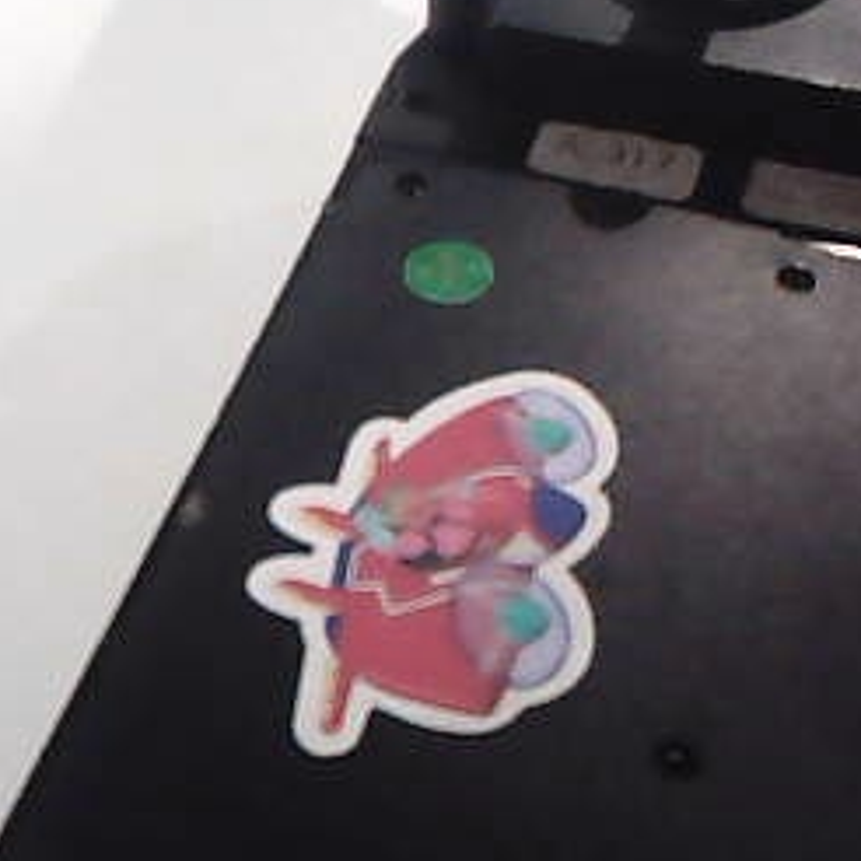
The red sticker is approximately 1.3 inches in width.
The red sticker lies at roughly 6.2 inches from the camera.
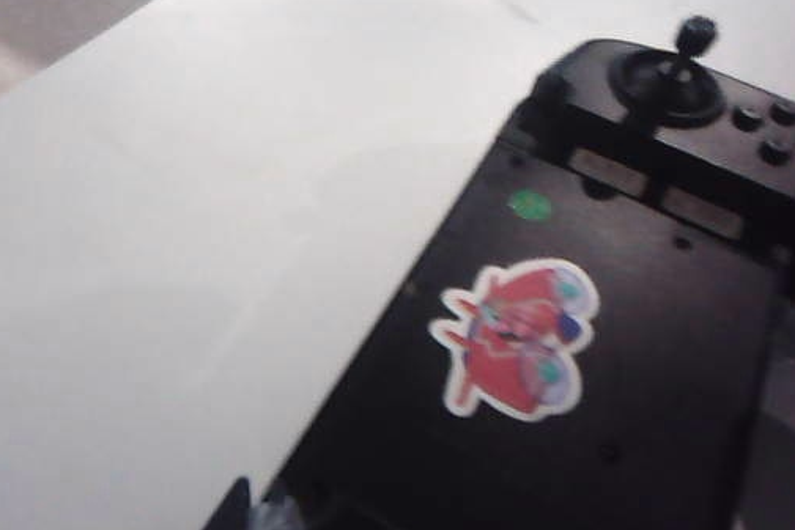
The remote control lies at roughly 6.1 inches from the camera.
